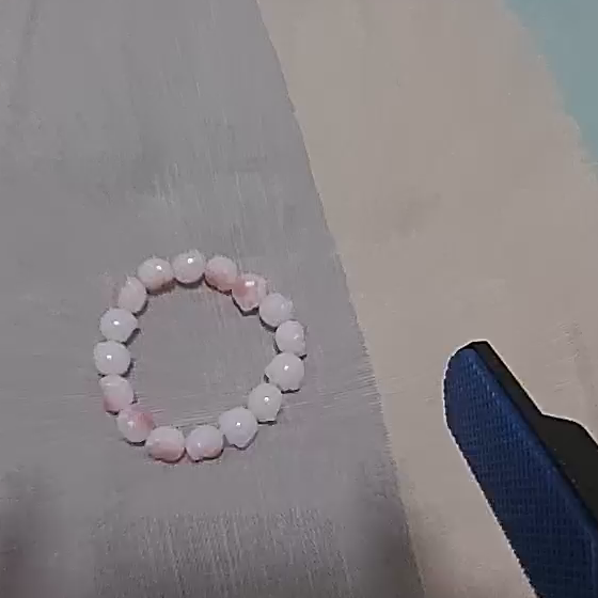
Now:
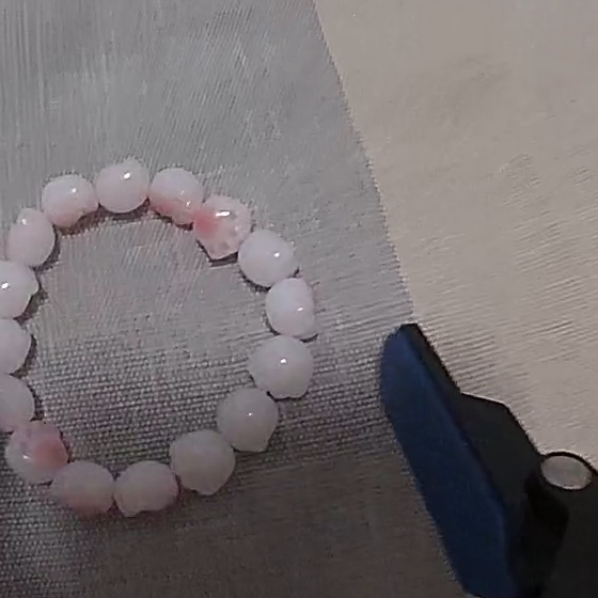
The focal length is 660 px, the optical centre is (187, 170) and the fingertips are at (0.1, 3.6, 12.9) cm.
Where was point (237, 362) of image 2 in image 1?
[258, 370]
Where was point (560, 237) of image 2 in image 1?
[468, 303]
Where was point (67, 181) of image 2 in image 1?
[154, 261]
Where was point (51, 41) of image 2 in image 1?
[136, 172]
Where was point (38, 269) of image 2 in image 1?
[136, 314]
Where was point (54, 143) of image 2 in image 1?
[143, 238]
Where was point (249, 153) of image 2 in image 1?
[266, 248]
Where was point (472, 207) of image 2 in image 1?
[407, 283]
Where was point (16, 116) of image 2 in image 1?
[117, 220]
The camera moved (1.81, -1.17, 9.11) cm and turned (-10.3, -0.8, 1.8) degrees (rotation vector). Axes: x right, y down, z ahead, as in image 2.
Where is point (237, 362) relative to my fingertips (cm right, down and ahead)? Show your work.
Match in image 1: (258, 370)
Lens distortion: small
Without the rotation = (258, 370) rotated by (10.3, 0.8, -1.8) degrees = (269, 244)
Parallax in y = 244 − 362 = -118 px
Pixels from centre = 244 − 170 = 74 px
Depth = (focal length × move down − pixels from centre × move ahead) / parallax = (660 × (-1.17) − 74 × 9.11) / (-118) = (-772.2 − 674.14) / (-118) = -1446.34 / (-118) = 12.3 cm
Right of the camera = (x − centre x) × depth / focal length = (237 − 187) × 12.3 / 660 = 0.9 cm
Down from the camera = (y − centre y) × depth / focal length = (362 − 170) × 12.3 / 660 = 3.6 cm
From the fingertips = (right, down, depth) − fingertips = (0.9, 3.6, 12.3) − (0.1, 3.6, 12.9) = (0.8, 0.0, -0.6) cm
Would the fingertips close on that exact spot? yes
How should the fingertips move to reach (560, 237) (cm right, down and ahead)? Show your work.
Match in image 1: (468, 303)
Lens distortion: too large to triangulate
Depth by eye ≈ 13.8 cm
Right of the camera ≈ 8.8 cm
Down from the camera ≈ 1.6 cm
From the fingertips = (right, down, depth) − fingertips = (8.8, 1.6, 13.8) − (0.1, 3.6, 12.9) = (8.7, -2.0, 0.9) cm
Would the fingertips close on that exact spot? no
